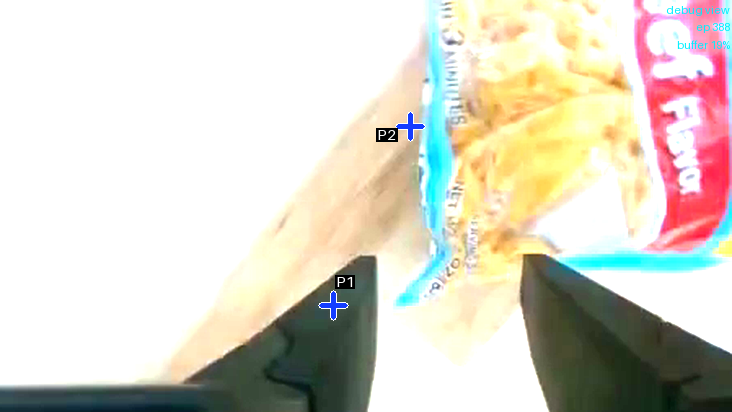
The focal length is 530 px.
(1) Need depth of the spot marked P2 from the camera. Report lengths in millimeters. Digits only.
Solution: 141
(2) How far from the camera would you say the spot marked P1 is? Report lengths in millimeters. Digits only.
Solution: 81
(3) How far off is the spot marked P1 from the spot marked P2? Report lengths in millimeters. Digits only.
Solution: 72
